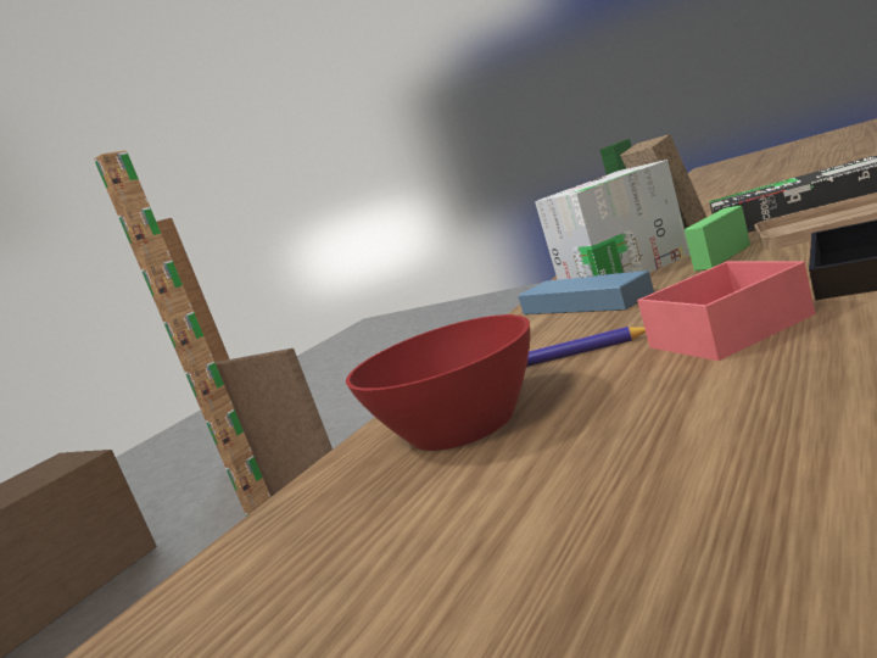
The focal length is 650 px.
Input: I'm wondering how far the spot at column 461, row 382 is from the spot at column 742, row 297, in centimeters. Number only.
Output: 16.2
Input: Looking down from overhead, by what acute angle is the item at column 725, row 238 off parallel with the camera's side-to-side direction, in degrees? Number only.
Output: 38
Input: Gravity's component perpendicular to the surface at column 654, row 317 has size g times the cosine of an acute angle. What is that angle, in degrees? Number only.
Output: 90
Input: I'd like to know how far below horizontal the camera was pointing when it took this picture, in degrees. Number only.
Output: 12
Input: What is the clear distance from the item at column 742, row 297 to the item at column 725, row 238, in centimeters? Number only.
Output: 12.0
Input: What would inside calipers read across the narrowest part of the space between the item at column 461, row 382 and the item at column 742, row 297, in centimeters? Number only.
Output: 7.5
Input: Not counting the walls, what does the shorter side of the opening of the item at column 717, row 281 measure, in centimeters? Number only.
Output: 5.5
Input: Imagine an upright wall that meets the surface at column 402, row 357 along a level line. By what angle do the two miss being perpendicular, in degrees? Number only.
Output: 71
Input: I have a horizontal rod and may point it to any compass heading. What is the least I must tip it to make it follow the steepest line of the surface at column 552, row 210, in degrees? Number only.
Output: 90
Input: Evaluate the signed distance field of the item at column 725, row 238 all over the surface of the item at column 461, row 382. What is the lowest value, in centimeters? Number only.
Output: 22.7
